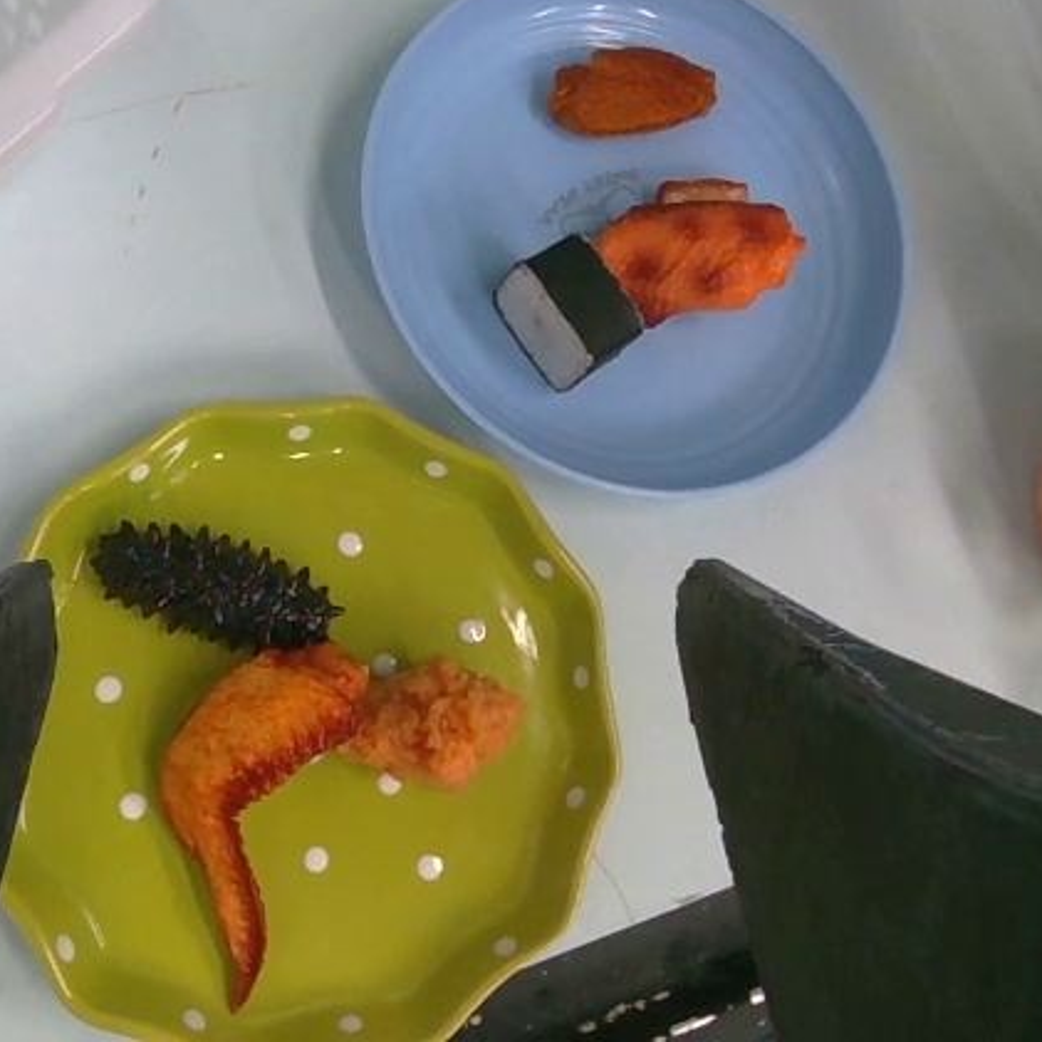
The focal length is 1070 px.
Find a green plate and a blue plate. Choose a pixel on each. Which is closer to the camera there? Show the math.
Green plate: at (417, 879), depth: about 32.3 cm
Blue plate: at (728, 387), depth: about 38.0 cm
Comparison: 32.3 < 38.0
Closer to the camera: green plate
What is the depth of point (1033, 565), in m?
0.394
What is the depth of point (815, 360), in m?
0.383
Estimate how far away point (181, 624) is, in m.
0.318
